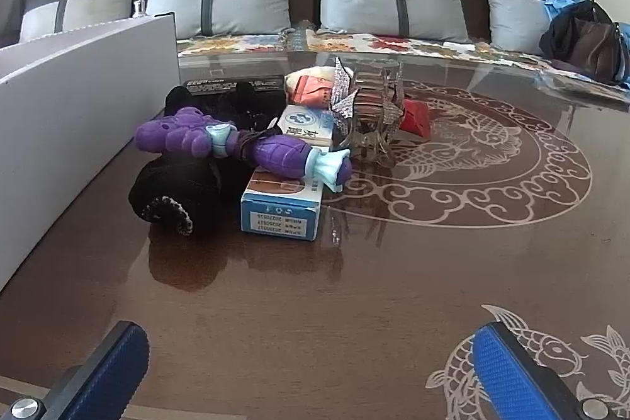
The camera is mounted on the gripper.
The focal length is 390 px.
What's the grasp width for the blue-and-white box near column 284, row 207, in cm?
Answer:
About 4.1 cm across.
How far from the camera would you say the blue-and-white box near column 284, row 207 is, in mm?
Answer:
Roughly 199 mm from the viewpoint.
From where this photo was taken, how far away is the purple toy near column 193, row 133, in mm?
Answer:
Approximately 210 mm.
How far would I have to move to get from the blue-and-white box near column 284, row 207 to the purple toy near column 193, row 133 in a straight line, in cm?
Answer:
Around 6.8 cm.
